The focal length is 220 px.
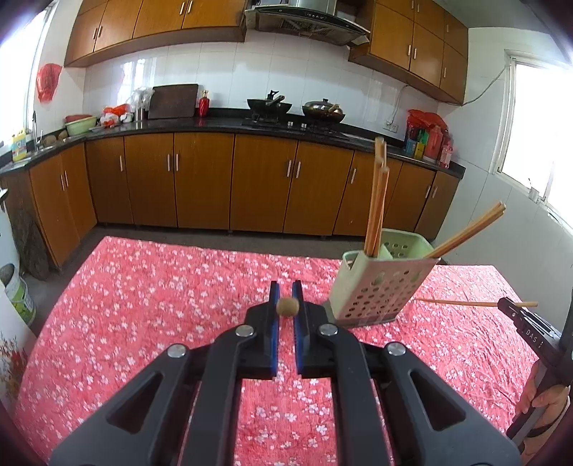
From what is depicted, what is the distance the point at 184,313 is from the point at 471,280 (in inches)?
28.40

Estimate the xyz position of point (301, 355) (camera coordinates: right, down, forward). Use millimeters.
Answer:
(6, 43, 70)

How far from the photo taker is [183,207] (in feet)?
4.535

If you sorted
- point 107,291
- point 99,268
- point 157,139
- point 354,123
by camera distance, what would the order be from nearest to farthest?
point 107,291 < point 99,268 < point 157,139 < point 354,123

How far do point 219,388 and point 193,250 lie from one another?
394 millimetres

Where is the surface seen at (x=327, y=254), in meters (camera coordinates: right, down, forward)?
(0.298, 0.145, 1.565)

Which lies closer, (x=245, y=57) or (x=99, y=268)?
(x=99, y=268)

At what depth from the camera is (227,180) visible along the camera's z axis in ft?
4.374

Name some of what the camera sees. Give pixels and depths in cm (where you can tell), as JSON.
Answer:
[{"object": "utensil holder", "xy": [372, 286], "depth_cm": 26.1}, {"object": "chopstick", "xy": [287, 307]}]

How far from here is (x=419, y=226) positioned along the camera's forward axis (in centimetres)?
174.9

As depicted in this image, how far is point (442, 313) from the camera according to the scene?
13.87 inches

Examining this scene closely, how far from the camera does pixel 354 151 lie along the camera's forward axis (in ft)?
4.355

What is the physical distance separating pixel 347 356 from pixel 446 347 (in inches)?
15.00

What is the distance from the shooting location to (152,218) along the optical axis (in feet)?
4.555

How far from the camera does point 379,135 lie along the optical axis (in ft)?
5.965

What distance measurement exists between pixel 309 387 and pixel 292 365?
3.9 centimetres

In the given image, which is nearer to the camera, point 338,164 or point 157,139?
point 157,139

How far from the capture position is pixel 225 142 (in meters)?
1.198
